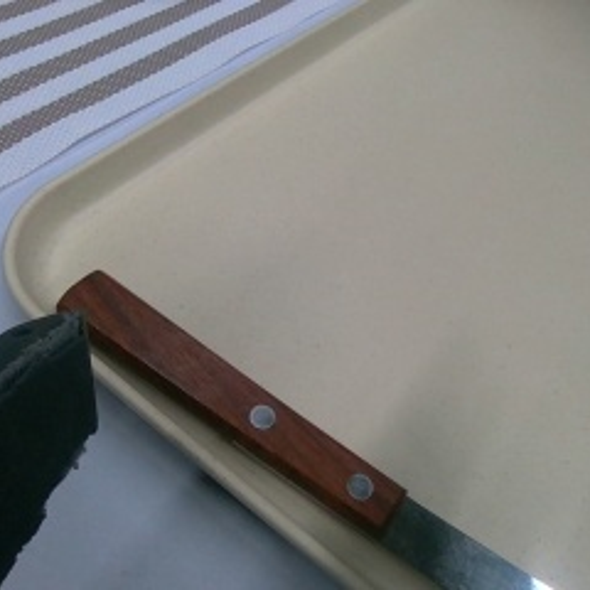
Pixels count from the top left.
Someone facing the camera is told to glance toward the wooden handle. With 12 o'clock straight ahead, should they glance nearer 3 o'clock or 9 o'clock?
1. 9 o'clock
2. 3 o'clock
2
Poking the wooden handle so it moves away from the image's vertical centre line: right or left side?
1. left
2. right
2
